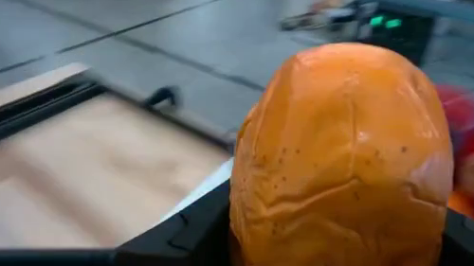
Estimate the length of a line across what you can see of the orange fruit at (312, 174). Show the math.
Physical size ≈ 5.1 cm
Opposite edges: (232, 174), (452, 174)
Size in pixels = 452 − 232 = 220 px
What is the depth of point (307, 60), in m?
0.073
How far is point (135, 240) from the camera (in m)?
0.063
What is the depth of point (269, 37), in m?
3.126
